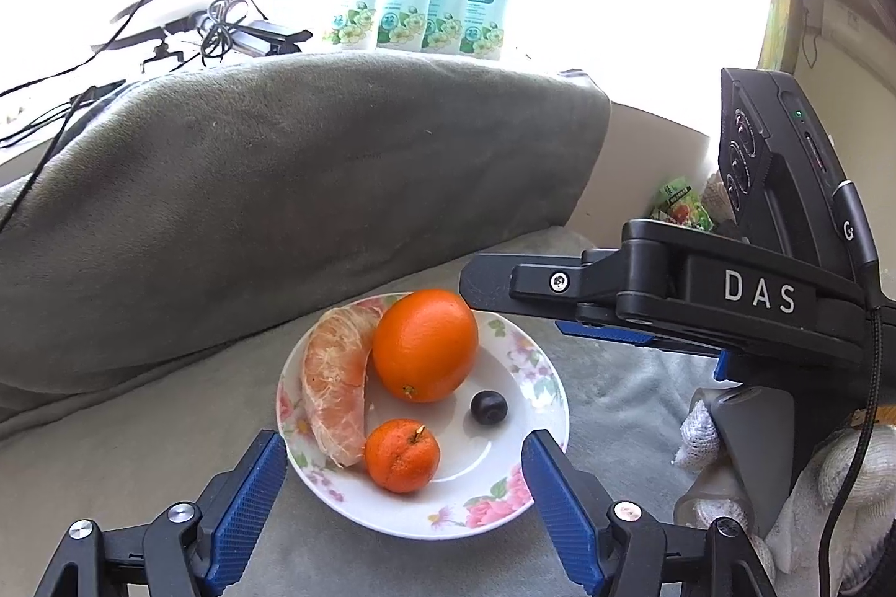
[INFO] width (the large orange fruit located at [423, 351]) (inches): 2.5
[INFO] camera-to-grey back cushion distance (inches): 7.5
